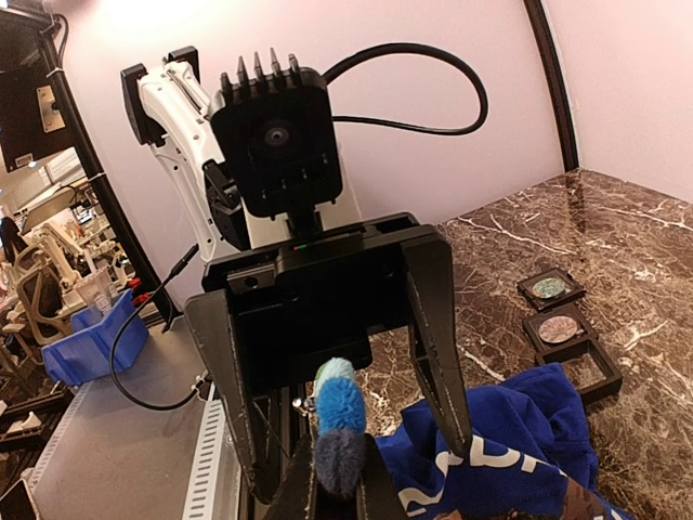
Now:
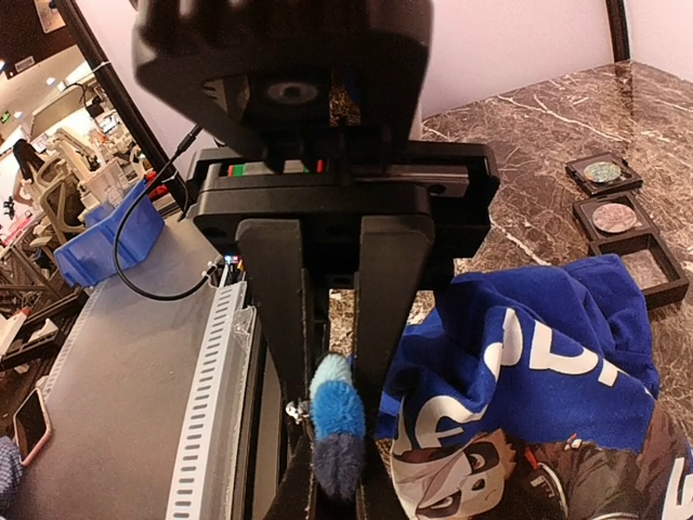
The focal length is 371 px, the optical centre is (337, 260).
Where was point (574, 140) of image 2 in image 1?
[525, 258]
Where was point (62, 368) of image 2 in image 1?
[49, 463]
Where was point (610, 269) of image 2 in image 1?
[550, 376]
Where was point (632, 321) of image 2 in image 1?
[570, 417]
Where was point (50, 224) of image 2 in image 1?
[24, 312]
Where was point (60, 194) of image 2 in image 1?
[36, 283]
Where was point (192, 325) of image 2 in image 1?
[184, 434]
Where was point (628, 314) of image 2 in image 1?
[566, 412]
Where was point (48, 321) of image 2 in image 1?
[32, 414]
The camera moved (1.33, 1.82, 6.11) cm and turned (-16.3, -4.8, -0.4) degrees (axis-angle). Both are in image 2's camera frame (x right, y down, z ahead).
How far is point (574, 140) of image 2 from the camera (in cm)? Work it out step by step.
Match in image 1: (525, 258)
Lens distortion: too large to triangulate
Depth by eye ≈ 40.7 cm
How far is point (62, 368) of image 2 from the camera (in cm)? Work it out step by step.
Match in image 1: (49, 463)
Lens distortion: too large to triangulate
Depth by eye ≈ 48.6 cm
